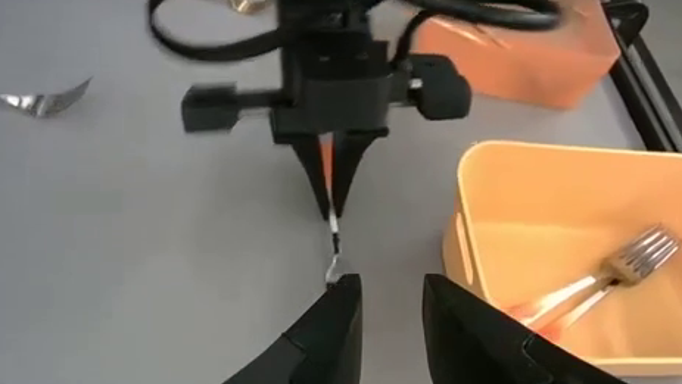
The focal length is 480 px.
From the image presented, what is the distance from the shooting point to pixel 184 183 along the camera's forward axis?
360 mm

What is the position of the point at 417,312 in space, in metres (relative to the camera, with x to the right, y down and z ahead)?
(0.051, 0.081, 0.313)

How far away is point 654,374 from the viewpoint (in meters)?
0.293

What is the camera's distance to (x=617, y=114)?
1.587 ft

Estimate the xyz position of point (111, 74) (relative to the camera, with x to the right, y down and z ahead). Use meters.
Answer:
(-0.200, -0.102, 0.428)

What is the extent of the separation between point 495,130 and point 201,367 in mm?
324

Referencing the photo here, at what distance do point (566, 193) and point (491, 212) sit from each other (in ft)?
0.184

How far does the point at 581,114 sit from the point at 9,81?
52.1 cm

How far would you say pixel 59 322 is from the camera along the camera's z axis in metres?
0.282

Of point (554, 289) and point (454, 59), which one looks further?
point (454, 59)

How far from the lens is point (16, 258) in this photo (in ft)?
1.000

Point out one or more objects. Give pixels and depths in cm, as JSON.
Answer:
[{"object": "fork", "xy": [604, 272], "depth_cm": 34.7}]

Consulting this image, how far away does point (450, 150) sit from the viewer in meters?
0.418

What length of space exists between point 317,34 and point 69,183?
0.215m

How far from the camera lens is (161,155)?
37.5cm

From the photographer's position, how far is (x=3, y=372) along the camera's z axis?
0.260 meters

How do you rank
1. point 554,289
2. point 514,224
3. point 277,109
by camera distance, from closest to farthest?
point 277,109
point 554,289
point 514,224

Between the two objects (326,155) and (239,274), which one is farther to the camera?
(326,155)
